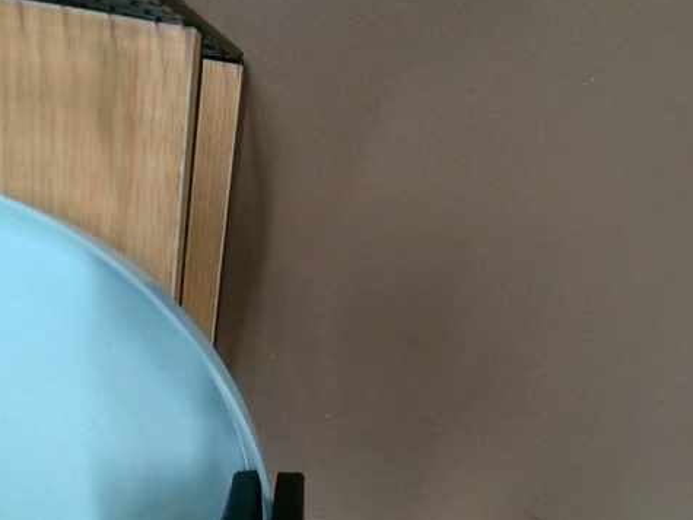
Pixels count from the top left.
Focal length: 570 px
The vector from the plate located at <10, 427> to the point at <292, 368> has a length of 20.6 cm.
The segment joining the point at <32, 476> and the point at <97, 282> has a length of 7.3 cm.
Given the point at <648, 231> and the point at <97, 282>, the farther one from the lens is the point at <648, 231>.
